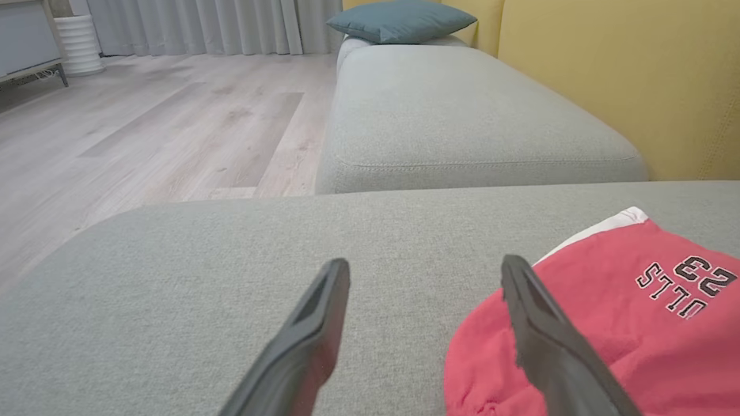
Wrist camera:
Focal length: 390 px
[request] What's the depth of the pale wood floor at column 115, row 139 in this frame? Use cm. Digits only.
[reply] 173.3
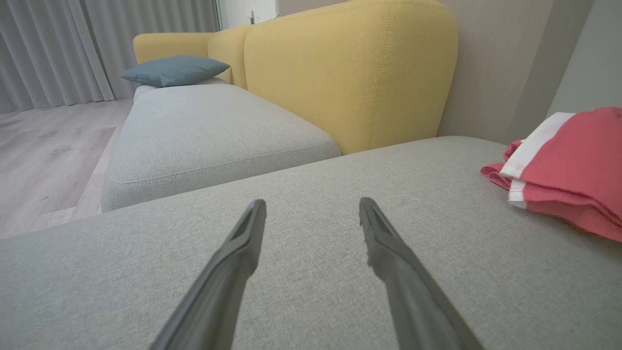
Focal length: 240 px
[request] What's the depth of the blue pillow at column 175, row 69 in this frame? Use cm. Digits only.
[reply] 135.2
